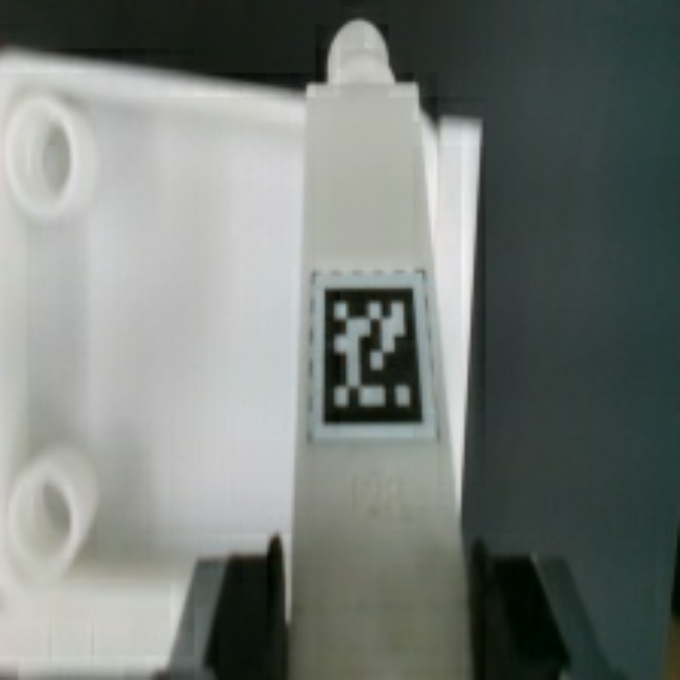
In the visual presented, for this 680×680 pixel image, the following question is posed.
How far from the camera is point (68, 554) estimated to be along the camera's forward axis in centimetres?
24.0

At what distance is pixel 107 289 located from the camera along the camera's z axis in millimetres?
253

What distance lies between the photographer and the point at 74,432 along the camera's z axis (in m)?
0.255

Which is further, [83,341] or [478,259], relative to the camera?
[478,259]

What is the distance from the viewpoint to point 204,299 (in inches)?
10.18

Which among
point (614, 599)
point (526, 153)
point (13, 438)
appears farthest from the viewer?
point (614, 599)

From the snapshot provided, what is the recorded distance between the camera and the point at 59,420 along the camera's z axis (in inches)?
10.00

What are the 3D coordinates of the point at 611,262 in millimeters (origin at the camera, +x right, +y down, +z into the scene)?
(159, -24, 286)

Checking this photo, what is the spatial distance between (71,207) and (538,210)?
25.5cm

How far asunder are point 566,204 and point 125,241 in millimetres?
246

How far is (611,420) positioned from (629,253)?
58mm

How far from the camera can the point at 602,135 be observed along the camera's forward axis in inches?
11.05

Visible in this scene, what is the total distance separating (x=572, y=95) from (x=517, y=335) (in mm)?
83

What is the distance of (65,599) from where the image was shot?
239mm

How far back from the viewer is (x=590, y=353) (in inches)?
11.38

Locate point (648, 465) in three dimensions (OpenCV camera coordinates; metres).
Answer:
(0.188, 0.046, 0.299)

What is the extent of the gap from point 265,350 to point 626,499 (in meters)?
0.228

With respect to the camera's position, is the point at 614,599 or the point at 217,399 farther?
the point at 614,599

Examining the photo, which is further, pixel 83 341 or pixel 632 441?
pixel 632 441

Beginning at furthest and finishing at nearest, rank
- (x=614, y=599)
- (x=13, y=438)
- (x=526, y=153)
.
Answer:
1. (x=614, y=599)
2. (x=526, y=153)
3. (x=13, y=438)

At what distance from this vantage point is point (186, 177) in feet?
0.831

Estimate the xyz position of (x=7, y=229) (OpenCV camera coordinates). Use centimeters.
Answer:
(-16.7, -2.9, 23.8)

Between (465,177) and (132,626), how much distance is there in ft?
0.694
